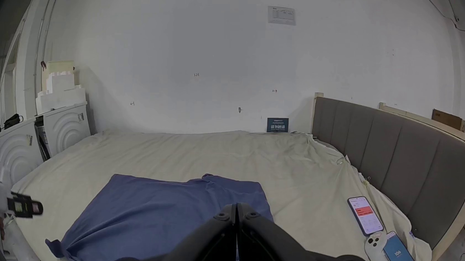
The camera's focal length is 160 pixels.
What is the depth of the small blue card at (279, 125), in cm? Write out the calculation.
Real size ≈ 17.5 cm
Endpoints: (267, 125), (288, 125)
Size in pixels = 288 − 267 = 21 px
Distance = focal length × real size ÷ size in pixels = 160 × 17.5 ÷ 21 = 133.3 cm
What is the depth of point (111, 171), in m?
0.585
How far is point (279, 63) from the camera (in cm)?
110.3
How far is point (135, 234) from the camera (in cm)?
31.4
